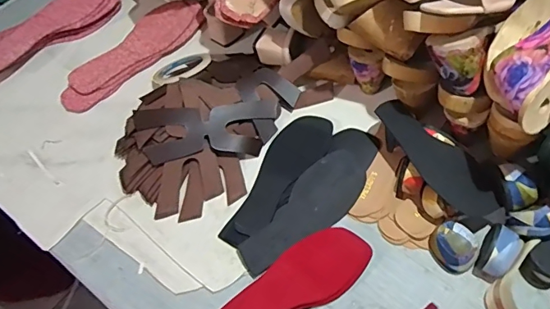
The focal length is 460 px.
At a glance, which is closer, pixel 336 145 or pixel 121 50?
pixel 336 145

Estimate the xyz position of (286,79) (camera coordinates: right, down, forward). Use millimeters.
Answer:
(20, -122, 746)

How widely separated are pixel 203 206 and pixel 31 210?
0.253 meters

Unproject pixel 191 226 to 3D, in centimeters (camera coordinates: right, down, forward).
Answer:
(-11.2, 9.9, 66.4)

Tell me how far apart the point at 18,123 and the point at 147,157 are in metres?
0.269

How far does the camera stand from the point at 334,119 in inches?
27.85

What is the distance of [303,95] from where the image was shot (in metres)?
0.736

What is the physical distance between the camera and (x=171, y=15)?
87.2 centimetres

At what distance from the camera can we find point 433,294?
56.4 cm

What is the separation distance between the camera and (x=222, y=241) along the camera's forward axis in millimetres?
639

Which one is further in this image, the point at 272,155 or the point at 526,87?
the point at 272,155

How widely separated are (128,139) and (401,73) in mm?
421

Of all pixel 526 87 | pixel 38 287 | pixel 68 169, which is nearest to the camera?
pixel 526 87

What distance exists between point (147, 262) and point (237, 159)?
0.184 meters

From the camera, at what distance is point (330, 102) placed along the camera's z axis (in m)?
0.733

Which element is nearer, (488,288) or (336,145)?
(488,288)

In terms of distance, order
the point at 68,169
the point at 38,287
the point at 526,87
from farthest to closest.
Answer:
the point at 38,287
the point at 68,169
the point at 526,87

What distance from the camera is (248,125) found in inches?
28.01

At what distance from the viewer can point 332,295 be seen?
57.4cm

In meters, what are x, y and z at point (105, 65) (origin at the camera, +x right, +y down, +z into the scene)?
(-0.287, -0.155, 0.826)

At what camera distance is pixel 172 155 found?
0.696 meters

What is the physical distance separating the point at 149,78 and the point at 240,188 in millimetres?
282

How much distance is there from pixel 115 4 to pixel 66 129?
277 mm
